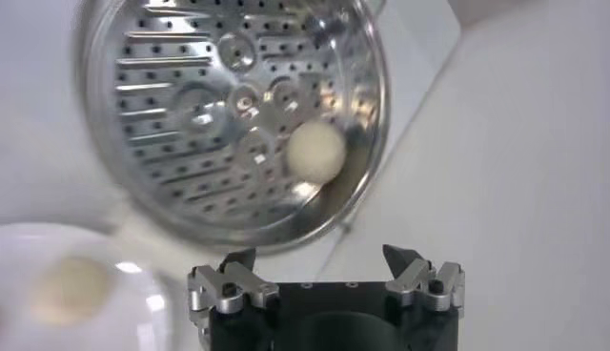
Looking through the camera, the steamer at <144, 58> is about 29.0 cm away.
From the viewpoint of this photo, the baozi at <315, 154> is 36.9 cm away.
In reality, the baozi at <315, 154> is 7.2 cm wide.
